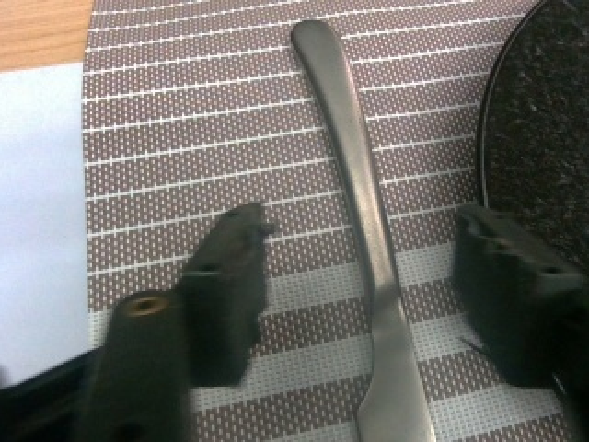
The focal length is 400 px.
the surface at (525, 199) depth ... 11.3 cm
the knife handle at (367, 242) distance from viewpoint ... 12.9 cm
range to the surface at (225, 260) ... 7.8 cm
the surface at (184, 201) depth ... 13.6 cm
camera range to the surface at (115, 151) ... 14.3 cm
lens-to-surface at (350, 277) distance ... 12.6 cm
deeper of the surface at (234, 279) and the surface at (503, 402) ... the surface at (503, 402)
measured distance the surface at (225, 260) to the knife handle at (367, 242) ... 6.3 cm
